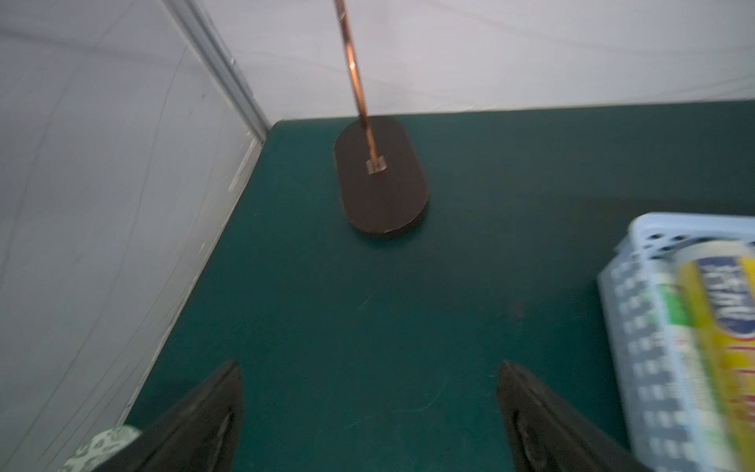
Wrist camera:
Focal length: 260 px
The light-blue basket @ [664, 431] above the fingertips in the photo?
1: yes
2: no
2: no

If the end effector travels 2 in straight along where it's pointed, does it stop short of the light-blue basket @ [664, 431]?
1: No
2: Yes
1: No

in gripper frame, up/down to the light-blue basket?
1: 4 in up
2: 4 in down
2: 4 in down

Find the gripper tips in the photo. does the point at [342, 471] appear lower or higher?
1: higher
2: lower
2: lower

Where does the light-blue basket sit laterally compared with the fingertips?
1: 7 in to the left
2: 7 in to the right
2: 7 in to the right

